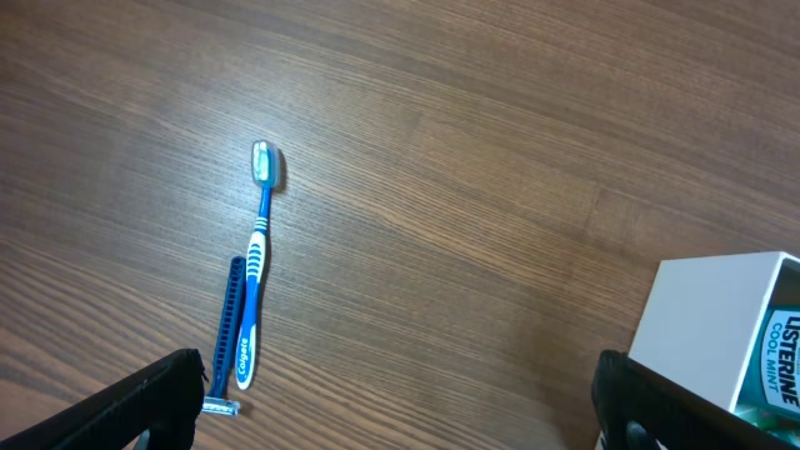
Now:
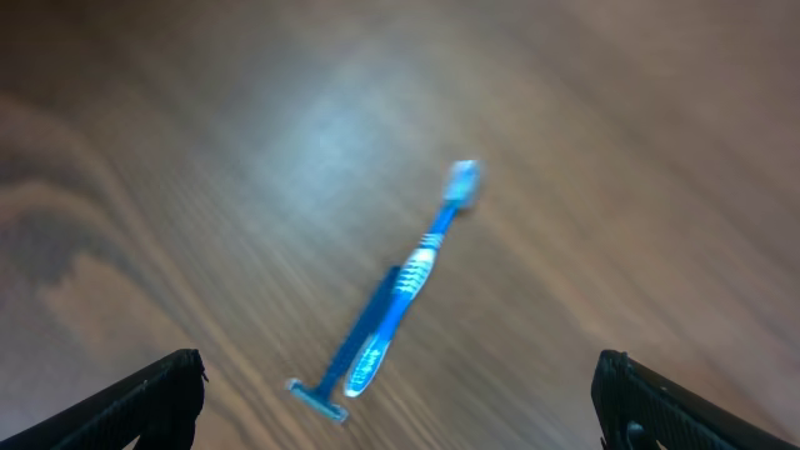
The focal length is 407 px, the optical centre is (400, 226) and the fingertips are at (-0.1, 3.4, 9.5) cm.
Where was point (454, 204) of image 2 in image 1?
[265, 185]
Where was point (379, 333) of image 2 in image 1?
[243, 321]
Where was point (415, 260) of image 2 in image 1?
[251, 244]
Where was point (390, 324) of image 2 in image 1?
[251, 309]
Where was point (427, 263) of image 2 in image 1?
[260, 246]
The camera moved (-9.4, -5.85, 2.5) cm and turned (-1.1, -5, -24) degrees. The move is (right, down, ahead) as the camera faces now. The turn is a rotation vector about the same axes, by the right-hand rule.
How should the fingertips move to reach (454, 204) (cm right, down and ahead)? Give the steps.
In image 1: (265, 185)
Lens distortion: small
Without the rotation = (265, 185) rotated by (1.1, 5, 24) degrees = (331, 135)
Parallax in x = 331 - 454 = -123 px
Pixels from centre = 331 - 400 = -69 px
Depth = (focal length * move right - pixels from centre * move ahead) / parallax = (407 * (-9.4) - (-69) * 2.5) / (-123) = (-3825.8 - (-172.5)) / (-123) = -3653.3 / (-123) = 29.7 cm
Right of the camera = (x - centre x) * depth / focal length = (454 - 400) * 29.7 / 407 = 3.9 cm
Down from the camera = (y - centre y) * depth / focal length = (204 - 226) * 29.7 / 407 = -1.6 cm
Offset = (right, down, depth) - fingertips = (3.9, -1.6, 29.7) - (-0.1, 3.4, 9.5) = (4.0, -5.0, 20.2) cm
Would closing now pinch that exact spot? no
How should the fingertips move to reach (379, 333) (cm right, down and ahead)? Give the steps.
In image 1: (243, 321)
Lens distortion: small
Without the rotation = (243, 321) rotated by (1.1, 5, 24) degrees = (260, 248)
Parallax in x = 260 - 379 = -119 px
Pixels from centre = 260 - 400 = -140 px
Depth = (focal length * move right - pixels from centre * move ahead) / parallax = (407 * (-9.4) - (-140) * 2.5) / (-119) = (-3825.8 - (-350)) / (-119) = -3475.8 / (-119) = 29.2 cm
Right of the camera = (x - centre x) * depth / focal length = (379 - 400) * 29.2 / 407 = -1.5 cm
Down from the camera = (y - centre y) * depth / focal length = (333 - 226) * 29.2 / 407 = 7.7 cm
Offset = (right, down, depth) - fingertips = (-1.5, 7.7, 29.2) - (-0.1, 3.4, 9.5) = (-1.4, 4.3, 19.7) cm
Would closing now pinch that exact spot? no
